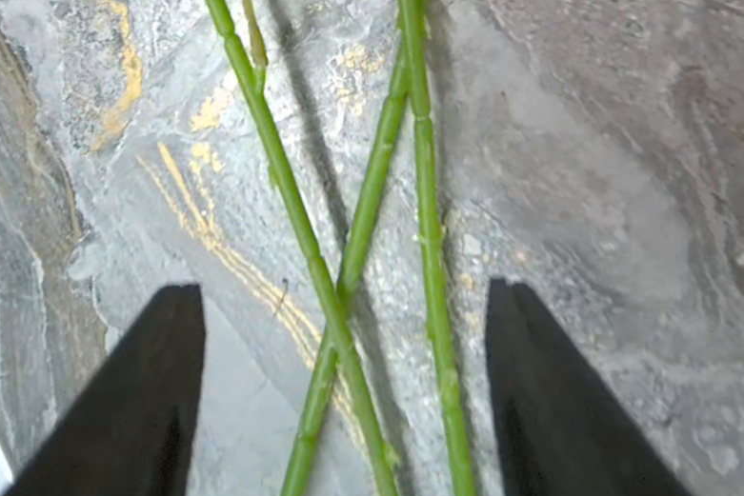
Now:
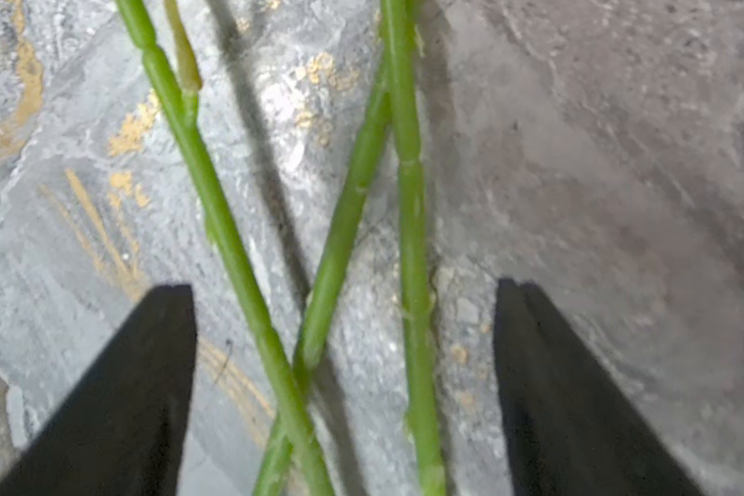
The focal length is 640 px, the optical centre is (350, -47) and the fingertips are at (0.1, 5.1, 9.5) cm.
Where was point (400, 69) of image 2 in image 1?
[415, 54]
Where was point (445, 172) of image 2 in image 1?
[452, 133]
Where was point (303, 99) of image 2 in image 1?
[342, 80]
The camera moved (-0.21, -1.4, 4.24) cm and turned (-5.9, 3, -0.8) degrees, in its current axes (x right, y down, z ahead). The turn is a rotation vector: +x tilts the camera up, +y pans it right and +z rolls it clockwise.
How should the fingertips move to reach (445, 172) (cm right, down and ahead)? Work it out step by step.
In image 1: (452, 133)
Lens distortion: small
Without the rotation = (452, 133) rotated by (5.9, -3, 0.8) degrees = (414, 64)
Shift in y = 64 - 172 = -108 px
Pixels from centre = 64 - (-47) = 111 px
Depth = (focal length · move down - pixels from centre · move ahead) / shift = (640 · (-1.4) - 111 · 4.24) / (-108) = (-896 - 470.64) / (-108) = -1366.64 / (-108) = 12.7 cm
Right of the camera ≈ 1.9 cm
Down from the camera ≈ 4.1 cm
Offset = (right, down, depth) - fingertips = (1.9, 4.1, 12.7) - (0.1, 5.1, 9.5) = (1.8, -1.0, 3.2) cm
Between the fingers? no
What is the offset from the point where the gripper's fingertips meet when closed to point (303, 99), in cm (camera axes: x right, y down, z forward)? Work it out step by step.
In image 1: (342, 80)
Lens distortion: small
Without the rotation = (342, 80) rotated by (5.9, -3, 0.8) degrees = (307, 12)
Shift in y = 12 - 99 = -87 px
Pixels from centre = 12 - (-47) = 59 px
Depth = (focal length · move down - pixels from centre · move ahead) / shift = (640 · (-1.4) - 59 · 4.24) / (-87) = (-896 - 250.16) / (-87) = -1146.16 / (-87) = 13.2 cm
Right of the camera ≈ -1.0 cm
Down from the camera ≈ 2.8 cm
Offset = (right, down, depth) - fingertips = (-1.0, 2.8, 13.2) - (0.1, 5.1, 9.5) = (-1.1, -2.3, 3.7) cm
Between the fingers? no
